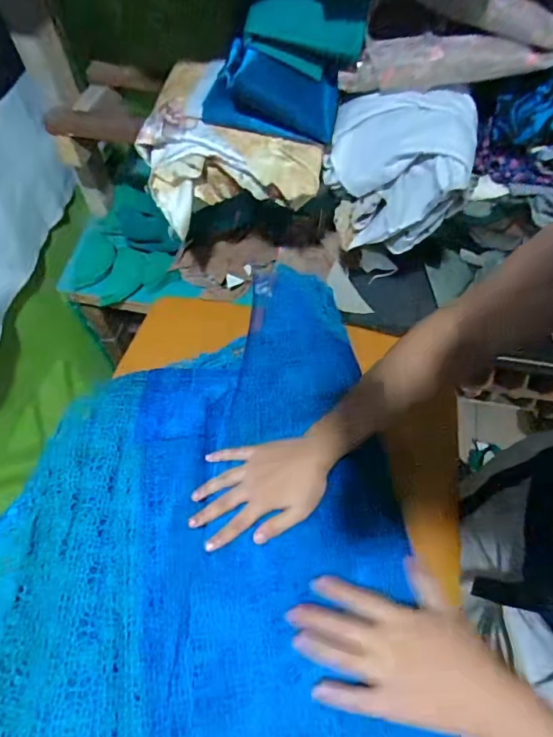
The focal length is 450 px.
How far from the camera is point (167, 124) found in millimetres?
583

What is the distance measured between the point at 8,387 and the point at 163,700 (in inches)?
28.99

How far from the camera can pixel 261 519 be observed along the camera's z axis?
46.7 centimetres

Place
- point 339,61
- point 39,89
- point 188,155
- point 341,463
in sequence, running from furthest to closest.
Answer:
1. point 39,89
2. point 188,155
3. point 339,61
4. point 341,463

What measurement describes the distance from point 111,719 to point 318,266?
713 millimetres

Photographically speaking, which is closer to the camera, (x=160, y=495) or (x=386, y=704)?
(x=386, y=704)

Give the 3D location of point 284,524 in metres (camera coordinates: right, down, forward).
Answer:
(0.009, 0.158, 0.458)

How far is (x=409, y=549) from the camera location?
1.397 feet

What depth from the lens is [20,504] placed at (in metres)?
0.50

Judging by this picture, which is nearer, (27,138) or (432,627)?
(432,627)

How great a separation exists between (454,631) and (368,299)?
23.24 inches

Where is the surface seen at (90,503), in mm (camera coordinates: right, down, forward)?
(-204, 148, 494)

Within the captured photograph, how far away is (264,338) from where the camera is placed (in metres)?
0.56

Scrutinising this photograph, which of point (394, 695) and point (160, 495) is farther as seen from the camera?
point (160, 495)

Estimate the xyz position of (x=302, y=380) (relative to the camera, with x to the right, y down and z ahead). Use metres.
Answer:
(0.031, 0.014, 0.541)

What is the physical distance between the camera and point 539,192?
0.60m

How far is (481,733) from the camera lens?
1.038 feet

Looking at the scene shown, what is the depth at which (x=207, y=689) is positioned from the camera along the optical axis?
0.38m

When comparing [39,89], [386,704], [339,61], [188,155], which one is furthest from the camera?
[39,89]

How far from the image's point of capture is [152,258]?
853 millimetres

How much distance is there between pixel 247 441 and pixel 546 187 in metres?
0.51

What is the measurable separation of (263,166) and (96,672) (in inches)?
23.04

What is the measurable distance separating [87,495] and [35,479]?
0.06m
